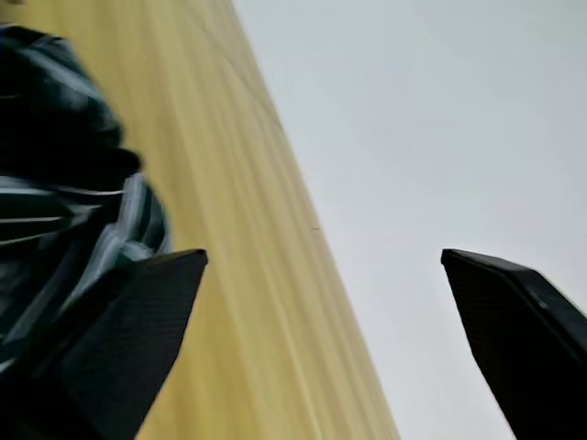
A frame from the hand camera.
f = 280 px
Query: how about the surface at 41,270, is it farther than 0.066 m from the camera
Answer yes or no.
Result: Yes.
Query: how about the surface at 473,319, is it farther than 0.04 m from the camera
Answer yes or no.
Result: Yes.
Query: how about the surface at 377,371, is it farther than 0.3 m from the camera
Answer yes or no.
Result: Yes.
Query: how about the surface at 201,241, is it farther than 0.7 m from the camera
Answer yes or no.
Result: No.
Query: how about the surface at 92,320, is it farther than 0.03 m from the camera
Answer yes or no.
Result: Yes.
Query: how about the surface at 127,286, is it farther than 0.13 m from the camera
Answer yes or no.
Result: No.
